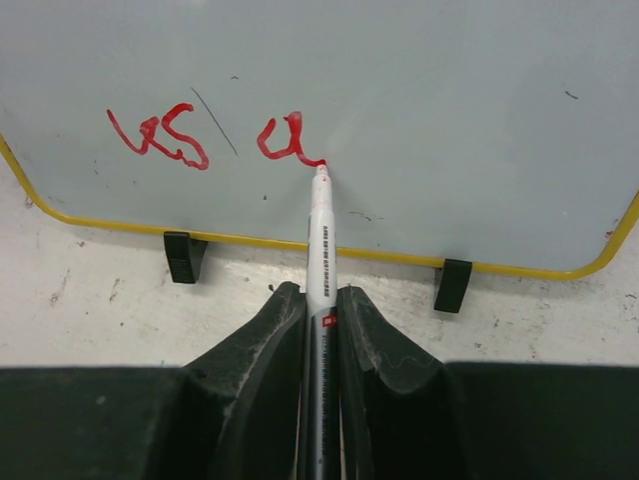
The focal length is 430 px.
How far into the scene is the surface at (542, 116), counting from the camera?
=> 6.1 in
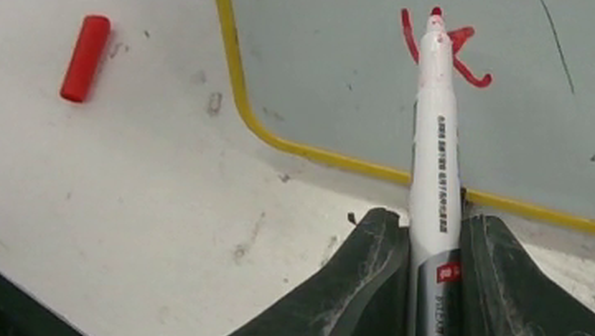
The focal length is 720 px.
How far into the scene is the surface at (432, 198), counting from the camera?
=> 5.7 in
